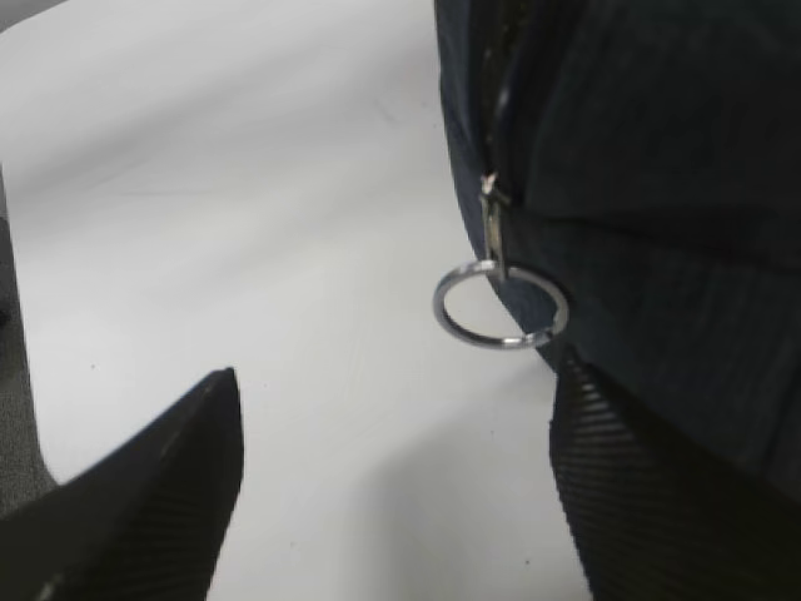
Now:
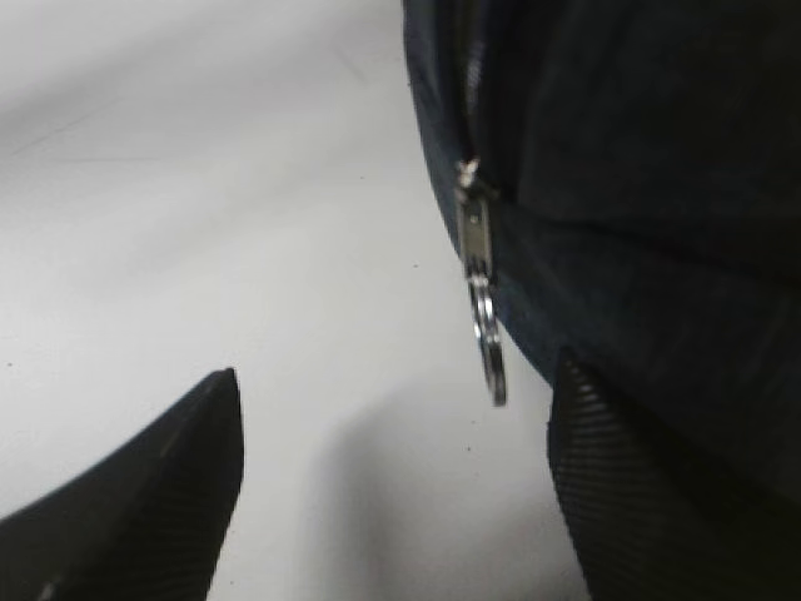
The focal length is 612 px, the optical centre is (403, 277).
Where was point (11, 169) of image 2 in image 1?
[84, 203]
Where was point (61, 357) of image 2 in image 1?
[135, 360]
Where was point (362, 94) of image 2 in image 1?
[392, 137]
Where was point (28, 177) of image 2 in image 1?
[99, 209]
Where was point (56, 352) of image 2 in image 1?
[130, 356]
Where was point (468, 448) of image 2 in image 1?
[488, 431]
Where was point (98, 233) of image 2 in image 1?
[163, 256]
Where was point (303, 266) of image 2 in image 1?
[343, 282]
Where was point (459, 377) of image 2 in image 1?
[480, 373]
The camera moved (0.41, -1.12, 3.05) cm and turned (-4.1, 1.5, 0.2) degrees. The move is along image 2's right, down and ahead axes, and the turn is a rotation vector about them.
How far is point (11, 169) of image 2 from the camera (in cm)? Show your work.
Same point in image 1: (84, 203)
Lens distortion: small
Corrected for the turn = (84, 203) rotated by (4.1, -1.5, -0.2) degrees = (59, 158)
Parallax in x = 59 - 11 = 48 px
Pixels from centre = 59 - 403 = -344 px
Depth = (focal length × move right - pixels from centre × move ahead) / parallax = (612 × 0.41 - (-344) × 3.05) / 48 = (250.92 - (-1049.2)) / 48 = 1300.12 / 48 = 27.1 cm
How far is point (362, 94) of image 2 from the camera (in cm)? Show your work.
Same point in image 1: (392, 137)
Lens distortion: small
Corrected for the turn = (392, 137) rotated by (4.1, -1.5, -0.2) degrees = (375, 90)
Parallax in x = 375 - 362 = 13 px
Pixels from centre = 375 - 403 = -28 px
Depth = (focal length × move right - pixels from centre × move ahead) / parallax = (612 × 0.41 - (-28) × 3.05) / 13 = (250.92 - (-85.4)) / 13 = 336.32 / 13 = 25.9 cm
